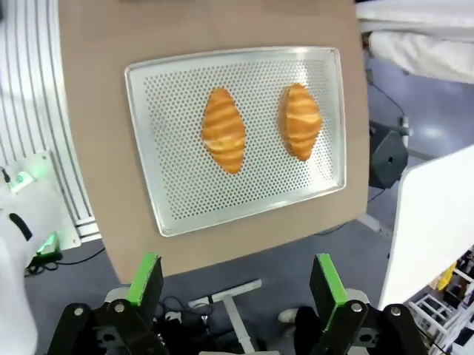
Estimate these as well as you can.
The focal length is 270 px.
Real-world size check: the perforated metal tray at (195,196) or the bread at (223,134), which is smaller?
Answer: bread
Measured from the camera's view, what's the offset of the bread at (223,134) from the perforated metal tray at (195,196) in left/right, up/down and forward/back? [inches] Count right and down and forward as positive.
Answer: [2.2, -4.0, -2.5]
